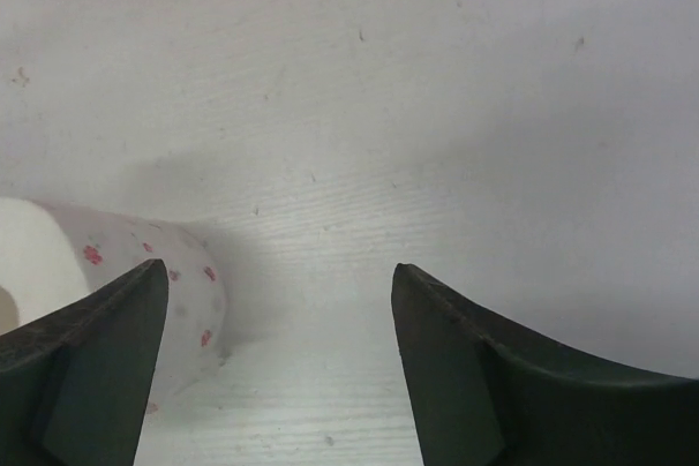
<question>How far is the roll at (17, 256) from my fingertips?</question>
<answer>around 11.8 cm</answer>
